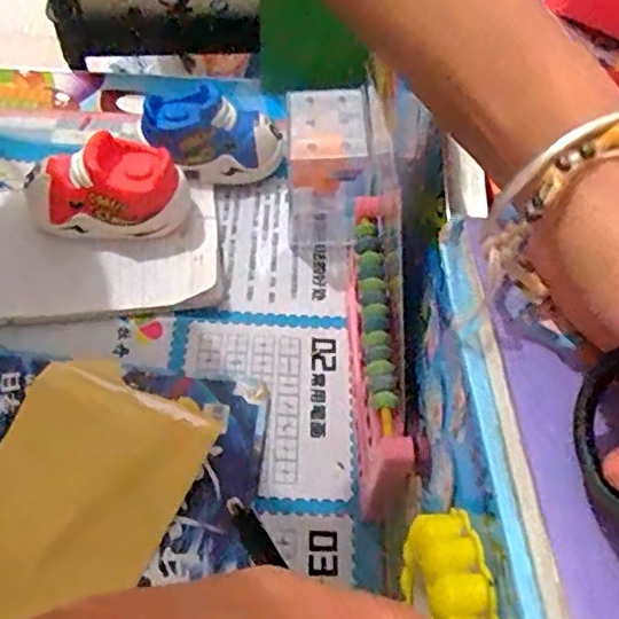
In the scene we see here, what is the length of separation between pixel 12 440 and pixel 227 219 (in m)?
0.237

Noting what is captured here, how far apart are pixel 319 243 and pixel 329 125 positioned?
0.097 metres

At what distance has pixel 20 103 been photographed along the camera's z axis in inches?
24.95

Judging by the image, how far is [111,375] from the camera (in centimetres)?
44.5

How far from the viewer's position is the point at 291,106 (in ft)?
1.627

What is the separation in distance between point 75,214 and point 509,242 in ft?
1.273

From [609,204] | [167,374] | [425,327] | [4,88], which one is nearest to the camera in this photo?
[609,204]

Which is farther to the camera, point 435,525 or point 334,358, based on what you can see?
point 334,358

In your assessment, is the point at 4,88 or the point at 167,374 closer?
the point at 167,374

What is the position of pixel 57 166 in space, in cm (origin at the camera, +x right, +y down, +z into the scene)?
(-19.1, -10.8, 49.9)

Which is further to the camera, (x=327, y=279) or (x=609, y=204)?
(x=327, y=279)

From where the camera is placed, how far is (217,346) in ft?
1.584

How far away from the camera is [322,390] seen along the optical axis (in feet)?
1.544

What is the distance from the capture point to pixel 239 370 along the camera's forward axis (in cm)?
47.3

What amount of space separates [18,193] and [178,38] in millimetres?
226

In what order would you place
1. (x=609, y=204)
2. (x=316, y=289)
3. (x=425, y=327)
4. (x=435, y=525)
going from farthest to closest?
(x=316, y=289), (x=425, y=327), (x=435, y=525), (x=609, y=204)

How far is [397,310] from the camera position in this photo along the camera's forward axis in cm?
36.6

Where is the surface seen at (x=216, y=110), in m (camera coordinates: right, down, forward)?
(-0.079, -0.167, 0.554)

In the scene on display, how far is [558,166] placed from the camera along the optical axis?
0.173 m

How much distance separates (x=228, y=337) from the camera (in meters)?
0.488

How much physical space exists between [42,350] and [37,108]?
28.6 cm

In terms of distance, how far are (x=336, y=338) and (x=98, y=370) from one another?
6.74 inches

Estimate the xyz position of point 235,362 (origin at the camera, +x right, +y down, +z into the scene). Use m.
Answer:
(-0.054, 0.039, 0.477)
